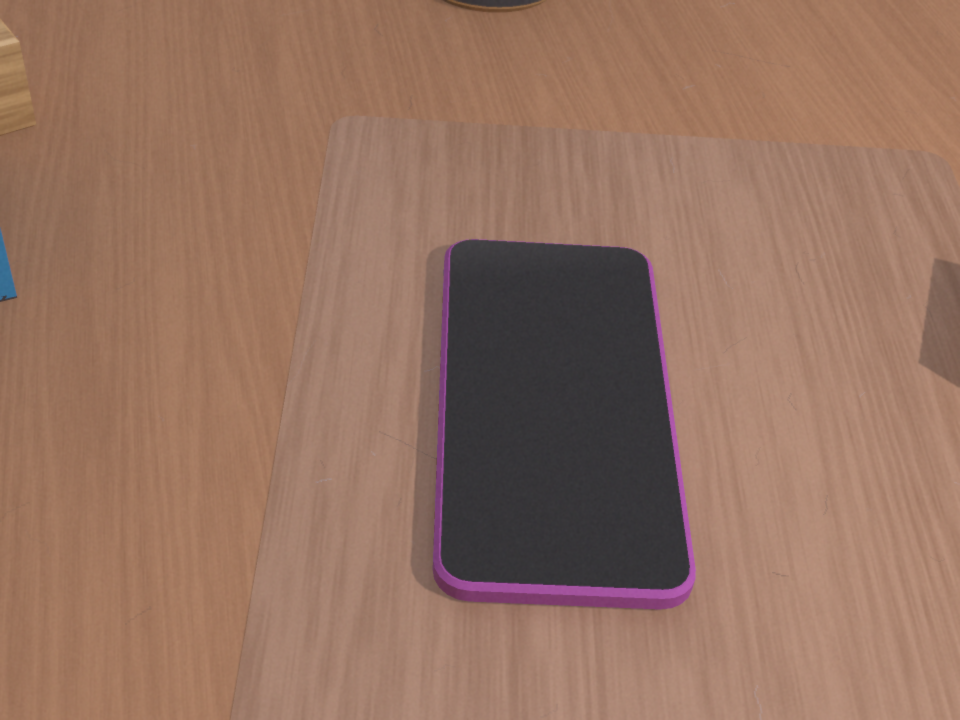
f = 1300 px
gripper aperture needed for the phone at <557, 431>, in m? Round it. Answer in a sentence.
It measures about 0.07 m.

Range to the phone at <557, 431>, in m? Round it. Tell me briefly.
Estimated at 0.40 m.

